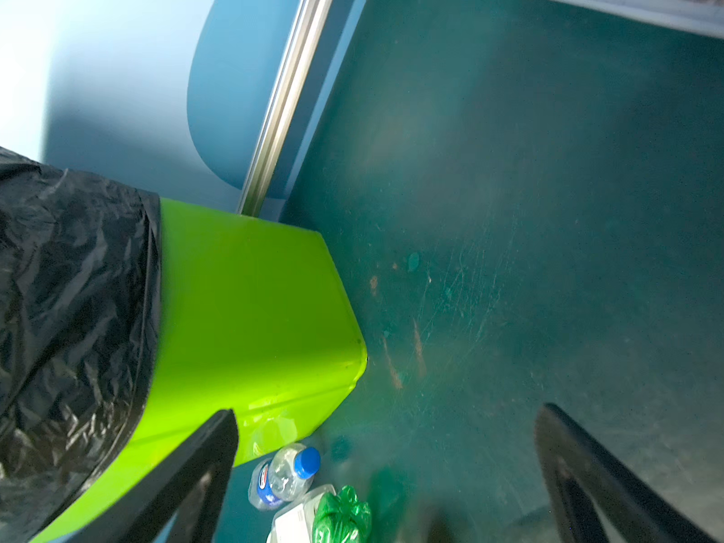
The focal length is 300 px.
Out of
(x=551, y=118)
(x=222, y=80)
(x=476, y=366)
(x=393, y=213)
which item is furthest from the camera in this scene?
(x=222, y=80)

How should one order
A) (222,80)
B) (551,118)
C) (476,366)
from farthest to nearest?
1. (222,80)
2. (476,366)
3. (551,118)

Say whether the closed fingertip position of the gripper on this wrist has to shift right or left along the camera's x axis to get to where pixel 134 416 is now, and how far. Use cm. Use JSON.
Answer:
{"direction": "left", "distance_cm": 16.3}

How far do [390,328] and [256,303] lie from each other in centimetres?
14.6

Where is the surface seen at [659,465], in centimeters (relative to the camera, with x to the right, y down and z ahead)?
(16.6, 10.1, 17.2)

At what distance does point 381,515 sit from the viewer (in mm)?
344

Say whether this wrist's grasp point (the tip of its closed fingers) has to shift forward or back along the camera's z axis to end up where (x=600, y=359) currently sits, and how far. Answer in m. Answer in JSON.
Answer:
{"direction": "forward", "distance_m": 0.096}

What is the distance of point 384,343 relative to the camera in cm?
35.4

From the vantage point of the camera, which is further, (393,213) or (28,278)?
(393,213)

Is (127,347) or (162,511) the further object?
(127,347)

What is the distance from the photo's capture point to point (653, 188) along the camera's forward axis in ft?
0.570

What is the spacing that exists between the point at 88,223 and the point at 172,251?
6.6 centimetres

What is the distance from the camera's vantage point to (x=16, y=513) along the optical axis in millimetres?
216

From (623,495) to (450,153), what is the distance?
0.904 feet

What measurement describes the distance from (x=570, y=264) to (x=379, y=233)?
208mm

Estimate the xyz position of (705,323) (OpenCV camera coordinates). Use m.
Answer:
(0.182, 0.026, 0.158)

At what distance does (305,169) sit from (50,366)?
1.340 ft

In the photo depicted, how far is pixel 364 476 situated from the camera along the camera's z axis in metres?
0.369

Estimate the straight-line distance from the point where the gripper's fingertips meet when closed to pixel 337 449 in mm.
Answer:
361

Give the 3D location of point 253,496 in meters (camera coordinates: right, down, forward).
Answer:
(-0.154, 0.299, 0.466)

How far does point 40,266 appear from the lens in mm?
231

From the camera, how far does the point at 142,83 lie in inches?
15.32

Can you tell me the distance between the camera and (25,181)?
0.882 feet

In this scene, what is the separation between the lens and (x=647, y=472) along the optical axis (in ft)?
0.577

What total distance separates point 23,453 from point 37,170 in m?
0.233

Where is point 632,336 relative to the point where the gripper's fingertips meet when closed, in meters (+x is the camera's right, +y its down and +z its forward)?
(0.161, -0.007, 0.084)
